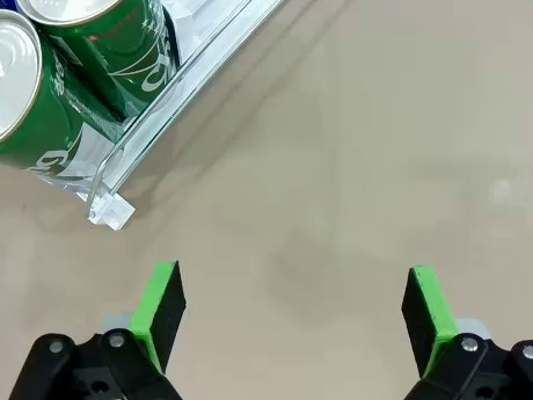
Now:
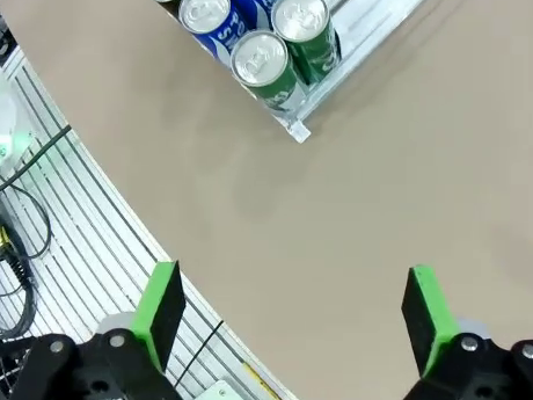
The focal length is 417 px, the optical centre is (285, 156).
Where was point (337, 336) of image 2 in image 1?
out of view
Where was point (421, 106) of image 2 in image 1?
[326, 141]
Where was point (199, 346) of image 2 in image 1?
out of view
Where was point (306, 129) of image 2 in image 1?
[126, 203]
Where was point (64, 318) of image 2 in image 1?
out of view
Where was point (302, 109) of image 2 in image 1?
[113, 169]
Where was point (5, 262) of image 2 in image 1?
out of view
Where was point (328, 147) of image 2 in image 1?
[169, 232]
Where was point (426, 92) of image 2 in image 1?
[334, 116]
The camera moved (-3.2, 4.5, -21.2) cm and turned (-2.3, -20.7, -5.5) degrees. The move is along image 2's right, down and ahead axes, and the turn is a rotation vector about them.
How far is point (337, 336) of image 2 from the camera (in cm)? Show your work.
In image 1: out of view, so can't triangulate
Estimated depth ≈ 45.3 cm
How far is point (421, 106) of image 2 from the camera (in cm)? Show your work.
In image 1: (326, 141)
Lens distortion: too large to triangulate
Estimated depth ≈ 46.1 cm
